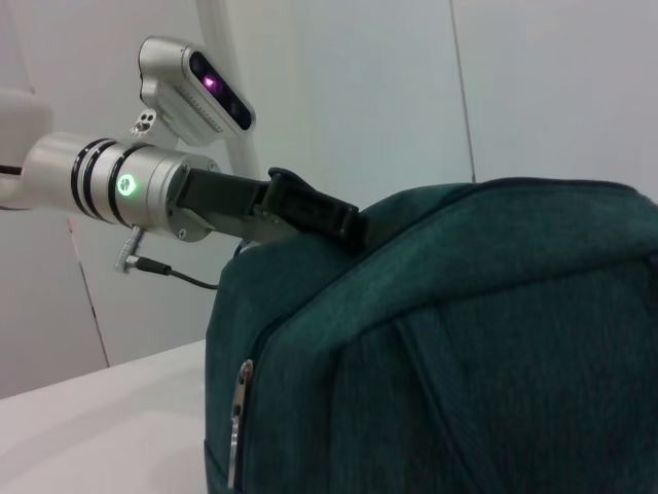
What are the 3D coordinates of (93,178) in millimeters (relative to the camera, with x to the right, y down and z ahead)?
(-173, -50, 446)

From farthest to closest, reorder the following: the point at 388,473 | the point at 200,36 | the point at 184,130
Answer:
the point at 200,36 > the point at 184,130 > the point at 388,473

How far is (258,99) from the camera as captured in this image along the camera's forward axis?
1224 millimetres

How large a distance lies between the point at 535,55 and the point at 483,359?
1.365 ft

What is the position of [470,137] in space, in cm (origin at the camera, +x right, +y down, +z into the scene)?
(14.3, -11.9, 66.6)

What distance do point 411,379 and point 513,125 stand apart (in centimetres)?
44.3

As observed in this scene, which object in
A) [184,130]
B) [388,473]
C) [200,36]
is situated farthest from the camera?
[200,36]

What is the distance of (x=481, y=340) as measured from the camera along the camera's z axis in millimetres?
225

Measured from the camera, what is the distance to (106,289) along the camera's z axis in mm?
1443

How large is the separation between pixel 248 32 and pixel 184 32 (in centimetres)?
26.6

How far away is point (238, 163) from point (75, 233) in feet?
1.30

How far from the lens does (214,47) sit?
55.11 inches

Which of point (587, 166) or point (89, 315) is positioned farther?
point (89, 315)

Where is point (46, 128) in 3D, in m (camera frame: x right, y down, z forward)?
(-0.239, -0.100, 0.519)

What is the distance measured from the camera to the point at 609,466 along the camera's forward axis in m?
0.23

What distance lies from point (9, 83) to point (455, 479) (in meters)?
1.41

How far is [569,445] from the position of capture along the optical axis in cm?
22.5

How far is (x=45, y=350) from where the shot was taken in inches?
56.58

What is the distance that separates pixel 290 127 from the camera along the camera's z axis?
44.11 inches

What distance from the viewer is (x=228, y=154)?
4.751 feet

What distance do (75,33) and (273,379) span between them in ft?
4.36

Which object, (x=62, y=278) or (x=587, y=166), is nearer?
(x=587, y=166)

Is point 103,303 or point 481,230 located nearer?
point 481,230
